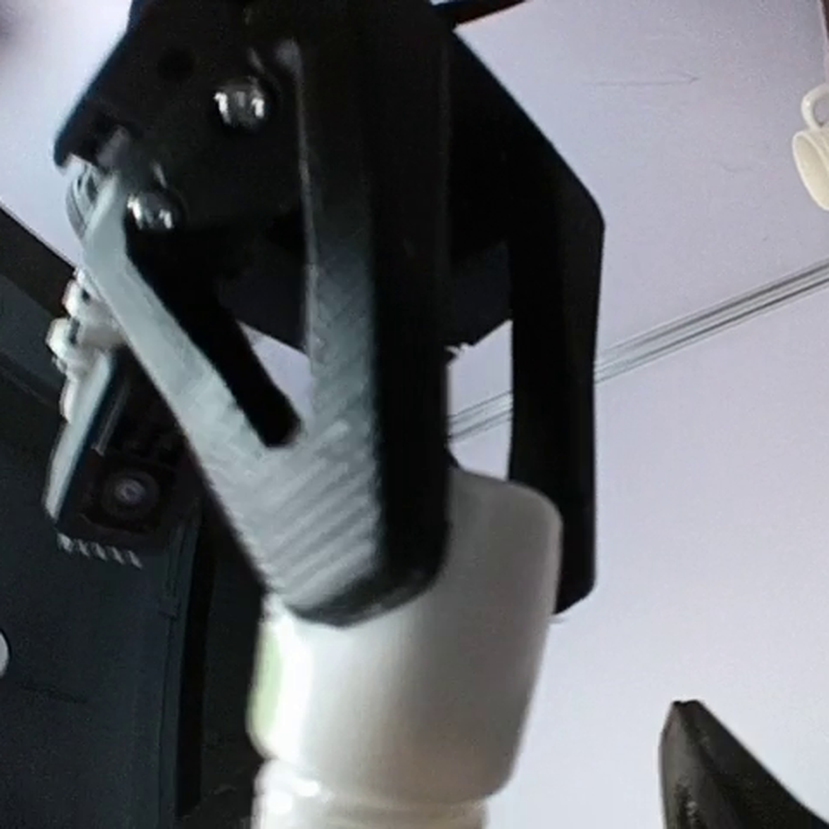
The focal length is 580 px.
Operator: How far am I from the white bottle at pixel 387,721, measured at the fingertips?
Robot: The gap is 2.1 inches.
